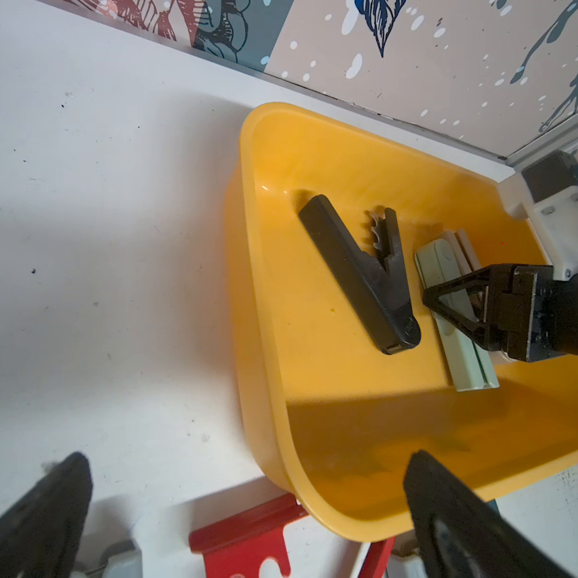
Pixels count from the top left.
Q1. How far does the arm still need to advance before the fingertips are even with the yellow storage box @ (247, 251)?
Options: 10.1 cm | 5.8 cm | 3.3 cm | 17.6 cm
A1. 10.1 cm

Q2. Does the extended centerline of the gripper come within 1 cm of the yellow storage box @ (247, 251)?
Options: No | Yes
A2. No

